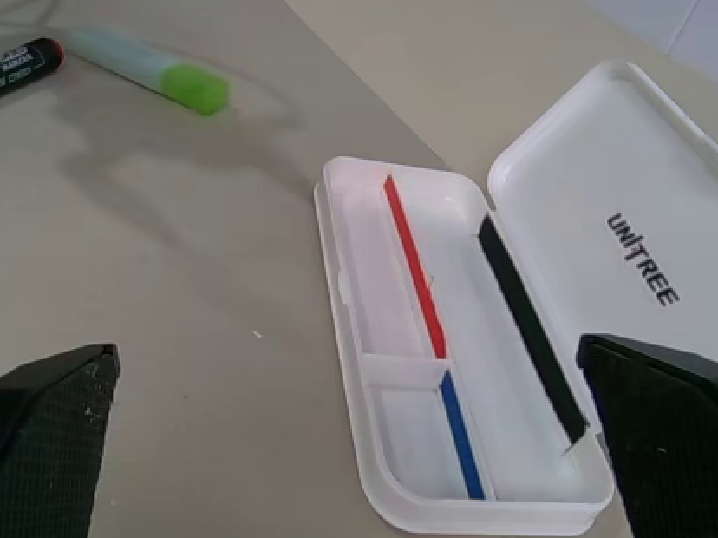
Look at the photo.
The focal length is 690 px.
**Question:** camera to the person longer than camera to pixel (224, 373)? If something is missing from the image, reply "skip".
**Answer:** skip

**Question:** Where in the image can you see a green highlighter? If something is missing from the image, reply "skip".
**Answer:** (150, 66)

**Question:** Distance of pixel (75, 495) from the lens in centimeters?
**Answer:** 8.0

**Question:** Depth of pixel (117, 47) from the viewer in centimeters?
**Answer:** 37.8

